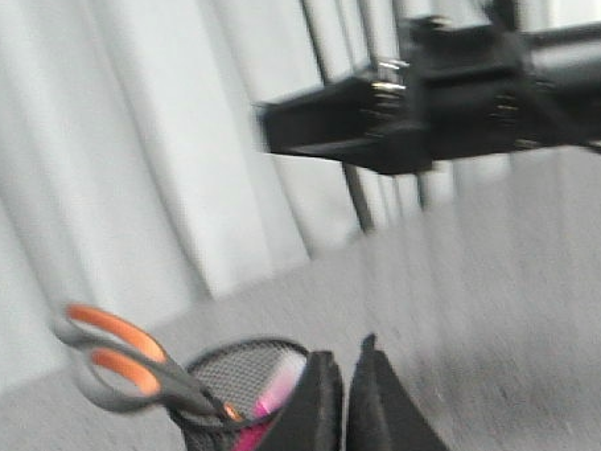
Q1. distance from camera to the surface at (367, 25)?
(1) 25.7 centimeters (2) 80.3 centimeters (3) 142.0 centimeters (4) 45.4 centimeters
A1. 2

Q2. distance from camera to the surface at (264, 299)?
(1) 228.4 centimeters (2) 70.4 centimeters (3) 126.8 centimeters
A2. 2

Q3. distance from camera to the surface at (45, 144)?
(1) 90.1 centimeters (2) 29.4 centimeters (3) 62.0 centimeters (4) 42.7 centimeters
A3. 3

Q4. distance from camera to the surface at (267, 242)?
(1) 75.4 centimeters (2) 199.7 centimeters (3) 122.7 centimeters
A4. 1

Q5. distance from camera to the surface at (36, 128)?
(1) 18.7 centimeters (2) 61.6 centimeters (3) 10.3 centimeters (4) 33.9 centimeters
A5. 2

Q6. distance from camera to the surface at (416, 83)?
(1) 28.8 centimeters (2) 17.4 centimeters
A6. 1

